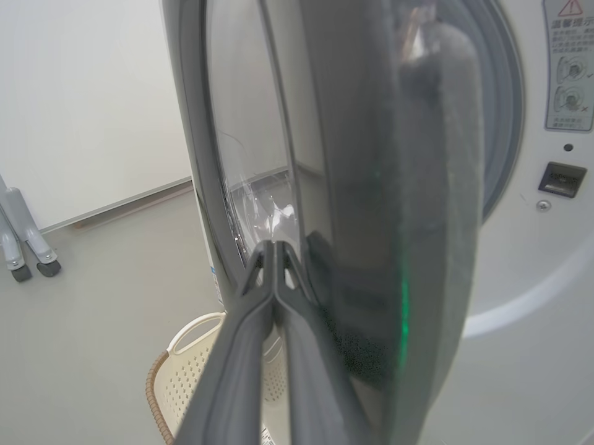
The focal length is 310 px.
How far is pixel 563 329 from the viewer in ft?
0.72

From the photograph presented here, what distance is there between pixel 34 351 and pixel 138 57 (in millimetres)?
866

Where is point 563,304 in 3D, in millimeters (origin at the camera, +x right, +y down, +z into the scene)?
(178, 55, 219)

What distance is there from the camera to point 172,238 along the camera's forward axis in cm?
91.3

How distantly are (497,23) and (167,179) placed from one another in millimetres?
1126

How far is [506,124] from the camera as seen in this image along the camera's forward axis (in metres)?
0.21

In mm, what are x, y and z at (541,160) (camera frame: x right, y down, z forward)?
(152, -39, 206)

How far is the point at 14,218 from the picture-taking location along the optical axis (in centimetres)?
79.7

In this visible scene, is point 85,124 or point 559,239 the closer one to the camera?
point 559,239

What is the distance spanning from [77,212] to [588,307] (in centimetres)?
117.5

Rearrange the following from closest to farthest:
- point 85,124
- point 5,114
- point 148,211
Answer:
point 5,114, point 85,124, point 148,211

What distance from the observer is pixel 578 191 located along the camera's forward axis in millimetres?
198

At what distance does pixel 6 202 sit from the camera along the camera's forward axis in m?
0.78

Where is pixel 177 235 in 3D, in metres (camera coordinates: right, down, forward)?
(-0.372, 0.041, 0.926)

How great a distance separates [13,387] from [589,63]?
32.99 inches

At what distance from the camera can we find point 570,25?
0.17 metres

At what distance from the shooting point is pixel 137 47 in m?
0.89

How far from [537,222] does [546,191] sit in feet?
0.07

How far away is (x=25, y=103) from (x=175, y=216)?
0.53m

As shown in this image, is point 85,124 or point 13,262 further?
point 85,124

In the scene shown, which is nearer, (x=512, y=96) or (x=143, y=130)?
(x=512, y=96)

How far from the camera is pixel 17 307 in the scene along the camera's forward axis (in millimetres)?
652

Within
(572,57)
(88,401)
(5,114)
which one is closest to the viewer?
(572,57)
